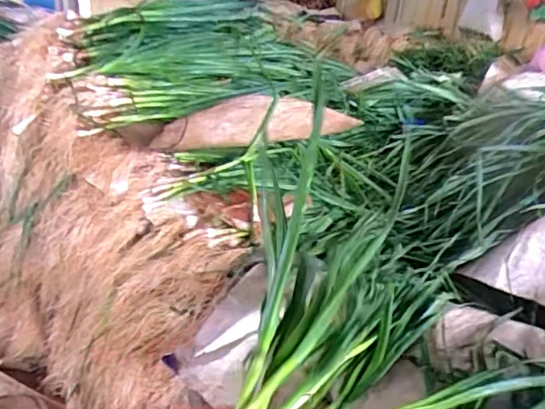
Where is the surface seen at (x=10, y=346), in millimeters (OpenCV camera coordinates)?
(-546, 297, 1072)

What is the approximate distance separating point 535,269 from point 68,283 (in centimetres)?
82.5

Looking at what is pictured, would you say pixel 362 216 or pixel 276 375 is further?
pixel 362 216

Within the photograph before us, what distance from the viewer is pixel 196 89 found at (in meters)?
0.95

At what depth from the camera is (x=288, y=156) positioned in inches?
39.62

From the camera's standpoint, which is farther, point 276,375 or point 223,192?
point 223,192

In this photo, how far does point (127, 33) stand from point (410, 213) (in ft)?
2.17

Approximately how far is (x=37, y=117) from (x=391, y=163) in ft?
2.34

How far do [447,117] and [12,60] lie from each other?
889mm

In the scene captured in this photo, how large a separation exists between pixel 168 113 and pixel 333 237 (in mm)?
356

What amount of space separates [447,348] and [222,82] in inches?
25.08

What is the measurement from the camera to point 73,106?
838mm

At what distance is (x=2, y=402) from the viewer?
0.95 metres

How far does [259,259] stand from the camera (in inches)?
29.81

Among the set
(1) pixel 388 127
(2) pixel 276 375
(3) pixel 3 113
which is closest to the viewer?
(2) pixel 276 375

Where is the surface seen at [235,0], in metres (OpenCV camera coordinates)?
(-0.081, -0.446, 1.136)

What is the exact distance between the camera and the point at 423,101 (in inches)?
48.94

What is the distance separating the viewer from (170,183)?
87.9cm

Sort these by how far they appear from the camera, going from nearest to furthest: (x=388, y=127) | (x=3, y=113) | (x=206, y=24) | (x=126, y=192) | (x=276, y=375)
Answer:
1. (x=276, y=375)
2. (x=126, y=192)
3. (x=3, y=113)
4. (x=206, y=24)
5. (x=388, y=127)

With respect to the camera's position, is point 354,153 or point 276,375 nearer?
point 276,375

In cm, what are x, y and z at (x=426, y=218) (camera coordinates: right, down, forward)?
(31.2, 2.9, 103.4)

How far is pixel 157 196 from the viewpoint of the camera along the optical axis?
84.4cm

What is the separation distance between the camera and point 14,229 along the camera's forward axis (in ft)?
3.27
